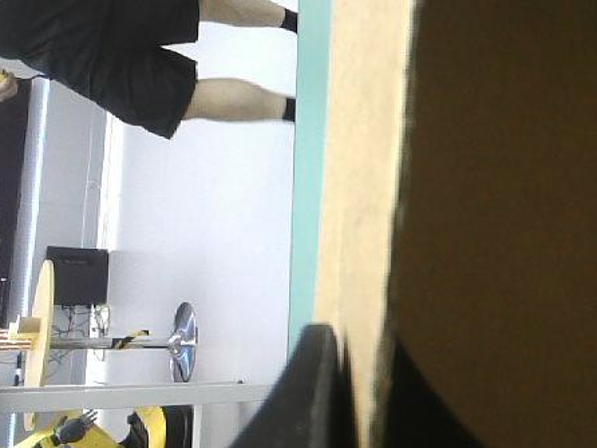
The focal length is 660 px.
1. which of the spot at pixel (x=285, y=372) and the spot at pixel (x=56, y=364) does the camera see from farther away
The spot at pixel (x=56, y=364) lies farther out.
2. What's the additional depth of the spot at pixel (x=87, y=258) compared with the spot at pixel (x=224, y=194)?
Around 1.50m, I think.
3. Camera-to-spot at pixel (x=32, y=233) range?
The spot at pixel (x=32, y=233) sits about 4.73m away.
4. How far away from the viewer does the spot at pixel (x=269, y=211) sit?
It's 2.97m away.
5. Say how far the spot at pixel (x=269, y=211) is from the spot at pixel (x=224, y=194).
I'd say 0.56m.
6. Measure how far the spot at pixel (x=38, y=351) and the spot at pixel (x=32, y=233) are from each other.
It comes to 1.30m.
